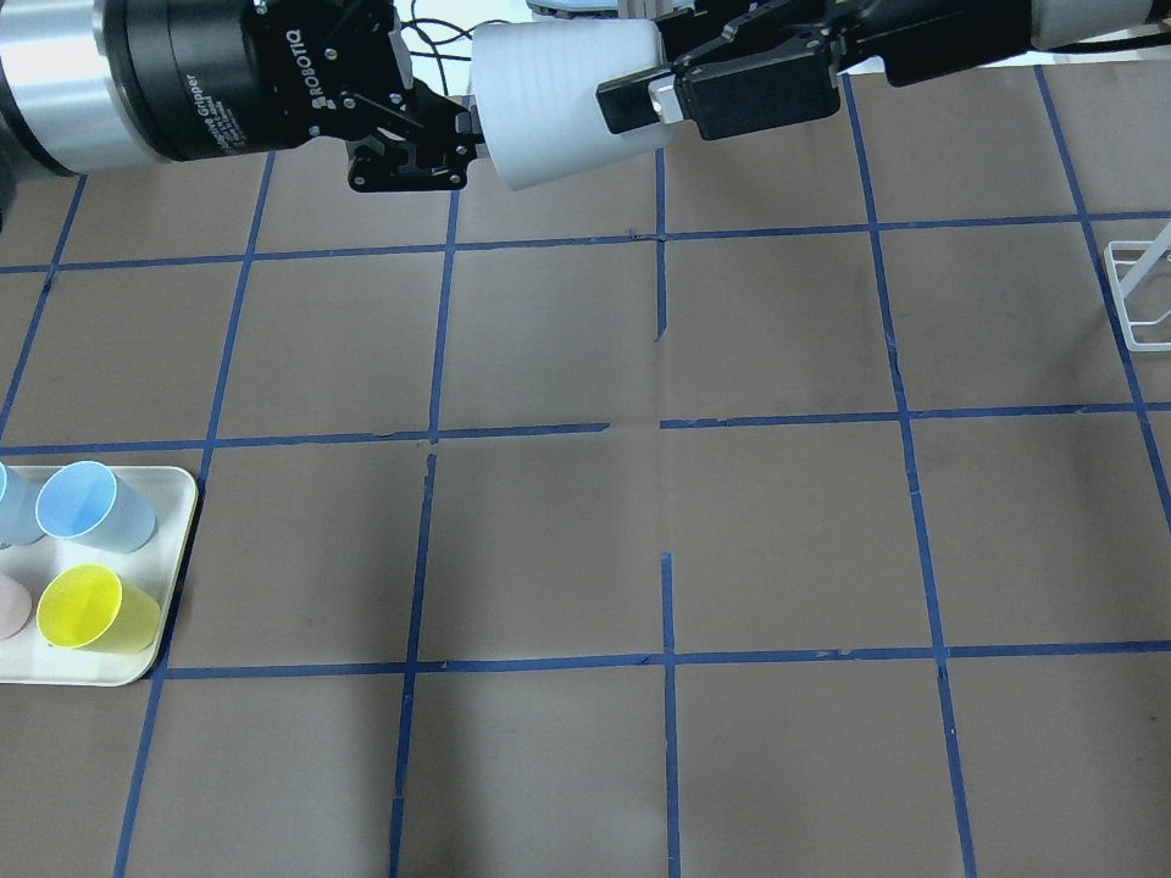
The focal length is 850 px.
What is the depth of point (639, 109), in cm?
36.9
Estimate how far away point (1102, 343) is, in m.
0.897
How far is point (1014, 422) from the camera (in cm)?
86.3
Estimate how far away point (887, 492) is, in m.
0.839
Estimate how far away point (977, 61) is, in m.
0.358
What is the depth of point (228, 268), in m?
0.995
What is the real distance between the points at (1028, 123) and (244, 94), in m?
0.943
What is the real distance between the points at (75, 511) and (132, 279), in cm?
30.6
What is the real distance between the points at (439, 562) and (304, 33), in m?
0.559
